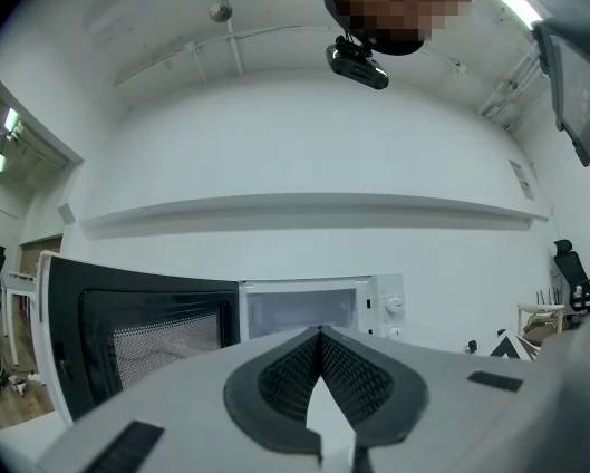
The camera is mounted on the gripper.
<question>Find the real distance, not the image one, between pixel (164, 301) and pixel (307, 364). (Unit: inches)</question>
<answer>They're about 7.2 inches apart.</answer>
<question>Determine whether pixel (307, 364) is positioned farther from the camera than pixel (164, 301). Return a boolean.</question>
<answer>False</answer>
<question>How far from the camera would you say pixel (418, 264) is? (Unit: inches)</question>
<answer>Around 33.3 inches.</answer>
